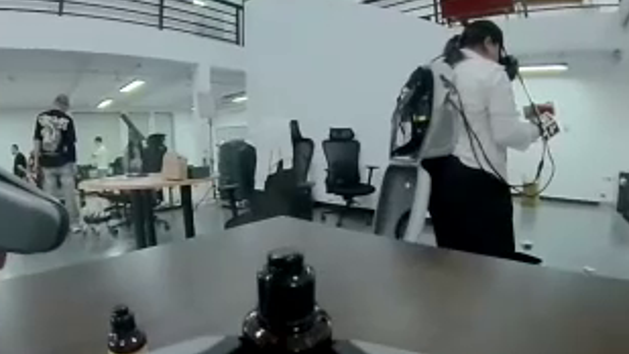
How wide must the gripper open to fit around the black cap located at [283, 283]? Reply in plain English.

The black cap located at [283, 283]: about 0.017 metres.

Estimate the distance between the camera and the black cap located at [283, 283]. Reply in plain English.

About 0.093 metres.

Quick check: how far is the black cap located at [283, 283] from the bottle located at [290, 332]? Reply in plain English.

It's about 0.017 metres.

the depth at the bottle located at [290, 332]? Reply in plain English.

That's 0.094 metres.

